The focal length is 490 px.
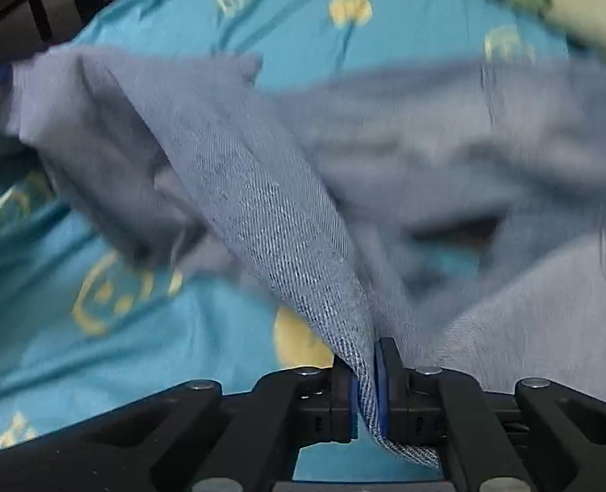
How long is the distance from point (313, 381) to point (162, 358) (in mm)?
180

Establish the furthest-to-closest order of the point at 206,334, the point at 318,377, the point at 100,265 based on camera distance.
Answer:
the point at 100,265, the point at 206,334, the point at 318,377

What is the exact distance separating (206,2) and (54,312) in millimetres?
381

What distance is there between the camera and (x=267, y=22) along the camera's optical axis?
454 mm

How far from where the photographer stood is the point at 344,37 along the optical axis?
1.388 feet

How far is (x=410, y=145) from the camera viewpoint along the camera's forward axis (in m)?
0.295

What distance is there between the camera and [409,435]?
0.092 metres

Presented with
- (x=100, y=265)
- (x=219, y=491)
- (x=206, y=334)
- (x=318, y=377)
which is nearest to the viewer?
(x=219, y=491)

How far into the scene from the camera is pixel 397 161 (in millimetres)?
291

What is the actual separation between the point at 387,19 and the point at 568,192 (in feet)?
0.901

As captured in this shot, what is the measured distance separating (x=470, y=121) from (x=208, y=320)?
20.5 cm

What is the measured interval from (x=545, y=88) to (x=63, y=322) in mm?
365

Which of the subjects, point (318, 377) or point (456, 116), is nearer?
point (318, 377)

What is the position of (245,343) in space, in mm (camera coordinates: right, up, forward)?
(-31, -51, 257)

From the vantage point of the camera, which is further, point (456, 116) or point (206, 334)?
point (456, 116)

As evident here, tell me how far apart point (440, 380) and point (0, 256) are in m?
0.326

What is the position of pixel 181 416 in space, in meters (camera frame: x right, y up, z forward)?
(-0.022, -0.029, 0.080)

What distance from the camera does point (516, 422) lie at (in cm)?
8.1

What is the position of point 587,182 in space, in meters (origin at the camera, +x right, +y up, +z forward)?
(0.172, 0.038, 0.261)

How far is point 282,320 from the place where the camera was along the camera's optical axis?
0.261 metres

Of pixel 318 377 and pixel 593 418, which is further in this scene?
pixel 318 377

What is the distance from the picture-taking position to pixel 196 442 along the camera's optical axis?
78mm

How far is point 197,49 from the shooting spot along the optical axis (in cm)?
43.7
